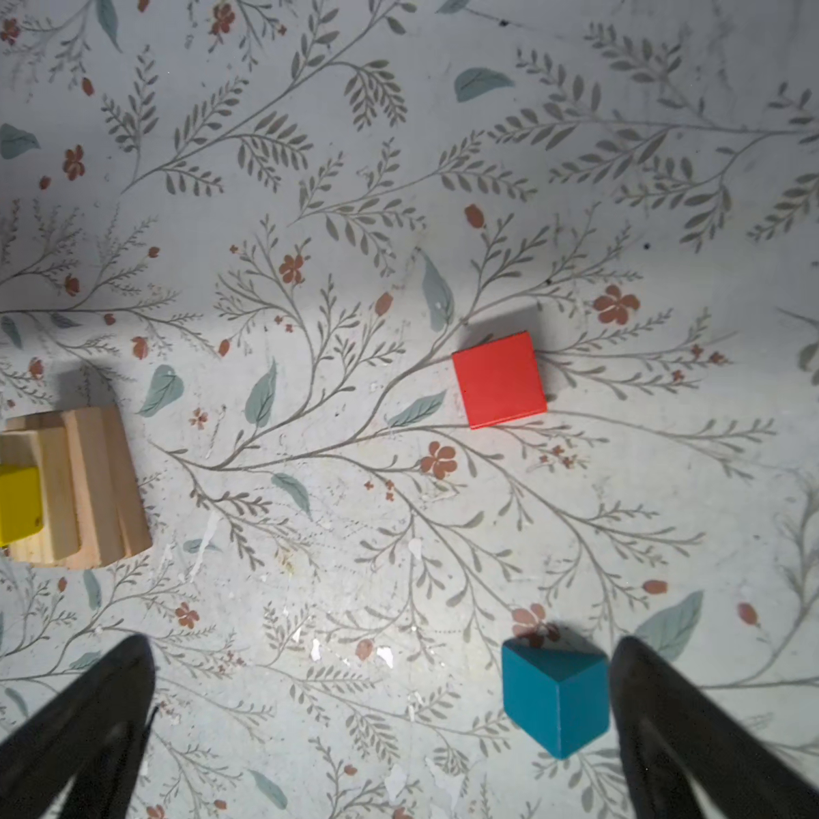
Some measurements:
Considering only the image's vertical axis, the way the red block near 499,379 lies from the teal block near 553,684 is up.
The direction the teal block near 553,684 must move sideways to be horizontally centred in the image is left.
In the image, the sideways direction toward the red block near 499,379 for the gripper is right.
